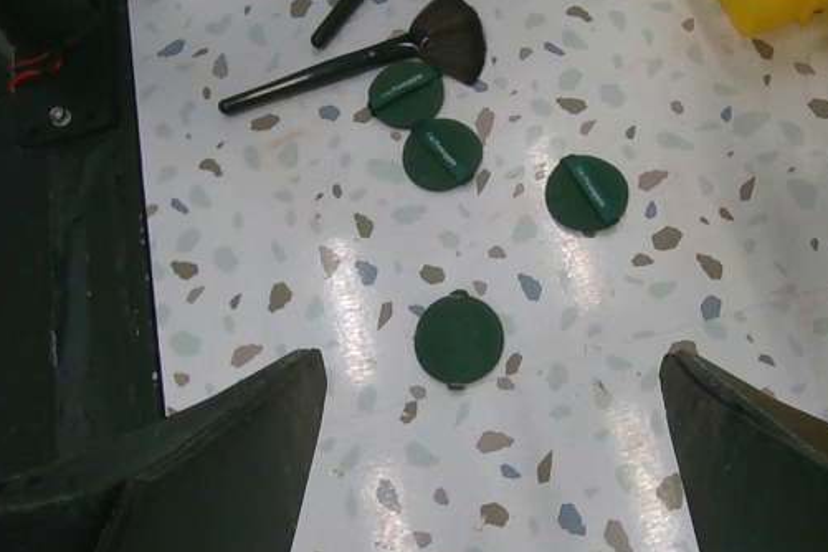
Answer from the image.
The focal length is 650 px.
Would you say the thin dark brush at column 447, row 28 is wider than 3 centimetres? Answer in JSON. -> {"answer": true}
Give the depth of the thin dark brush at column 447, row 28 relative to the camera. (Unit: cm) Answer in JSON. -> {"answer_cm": 44.4}
